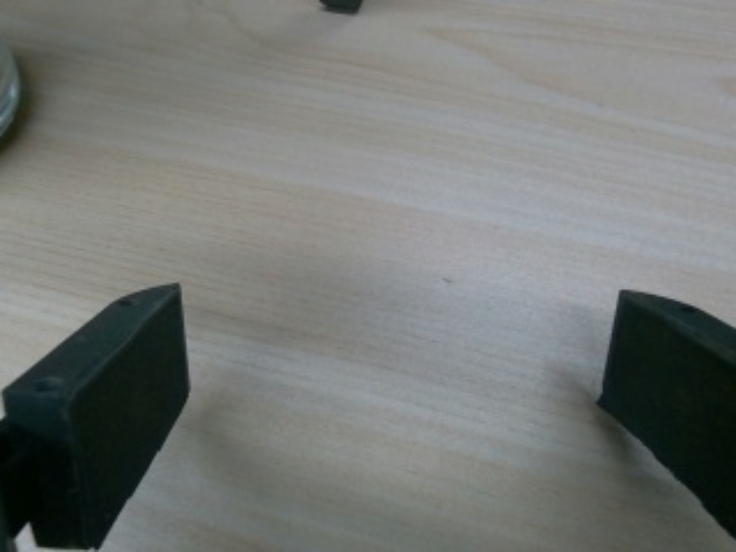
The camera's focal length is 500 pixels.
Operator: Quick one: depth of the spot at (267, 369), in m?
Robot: In camera coordinates, the spot at (267, 369) has a depth of 0.126 metres.
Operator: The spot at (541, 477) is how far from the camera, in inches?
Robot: The z-distance from the camera to the spot at (541, 477) is 4.5 inches.
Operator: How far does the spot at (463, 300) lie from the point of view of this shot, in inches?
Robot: The spot at (463, 300) appears at a camera distance of 5.3 inches.
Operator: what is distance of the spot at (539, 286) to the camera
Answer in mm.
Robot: Looking through the camera, the spot at (539, 286) is about 136 millimetres away.
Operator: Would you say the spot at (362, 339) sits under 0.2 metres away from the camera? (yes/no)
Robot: Yes
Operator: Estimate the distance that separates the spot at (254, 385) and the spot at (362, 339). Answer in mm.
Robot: A string stretched from the spot at (254, 385) to the spot at (362, 339) would measure 30 millimetres.
